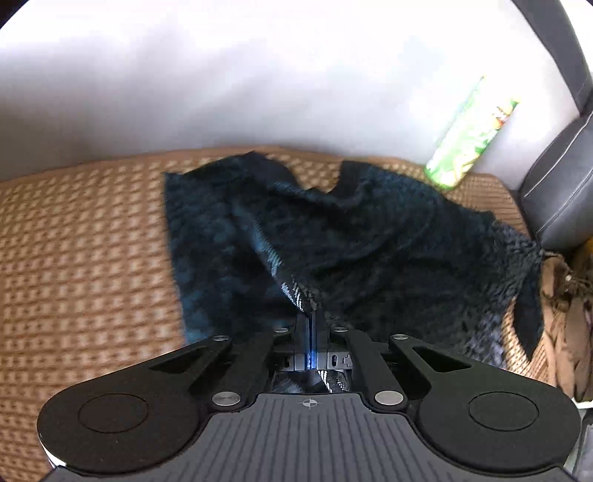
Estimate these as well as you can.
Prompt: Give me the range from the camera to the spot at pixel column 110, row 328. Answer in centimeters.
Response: 17.7 centimeters

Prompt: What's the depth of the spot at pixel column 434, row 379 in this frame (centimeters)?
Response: 6.2 centimeters

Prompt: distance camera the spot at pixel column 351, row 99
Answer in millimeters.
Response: 295 millimeters

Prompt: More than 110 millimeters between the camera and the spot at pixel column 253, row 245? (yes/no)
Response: Yes

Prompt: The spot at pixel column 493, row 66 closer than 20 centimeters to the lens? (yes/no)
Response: No

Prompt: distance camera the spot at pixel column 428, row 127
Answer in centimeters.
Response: 35.5 centimeters

